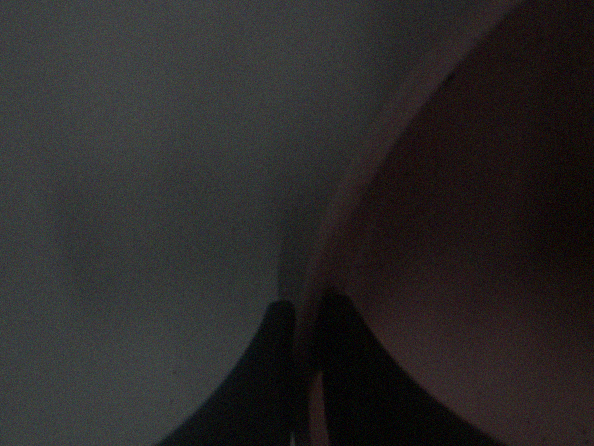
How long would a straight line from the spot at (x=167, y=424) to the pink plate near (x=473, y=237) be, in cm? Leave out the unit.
9.9
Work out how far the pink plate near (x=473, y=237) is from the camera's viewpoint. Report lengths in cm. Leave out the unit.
12.3
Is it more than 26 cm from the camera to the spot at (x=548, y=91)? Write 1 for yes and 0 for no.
0
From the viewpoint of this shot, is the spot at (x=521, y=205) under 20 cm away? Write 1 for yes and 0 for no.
1
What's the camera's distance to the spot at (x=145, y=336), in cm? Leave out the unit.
12.8
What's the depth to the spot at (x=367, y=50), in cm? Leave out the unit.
10.1
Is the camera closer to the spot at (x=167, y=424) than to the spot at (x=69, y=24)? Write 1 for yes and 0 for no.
0
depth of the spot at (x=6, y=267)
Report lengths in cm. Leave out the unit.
11.8
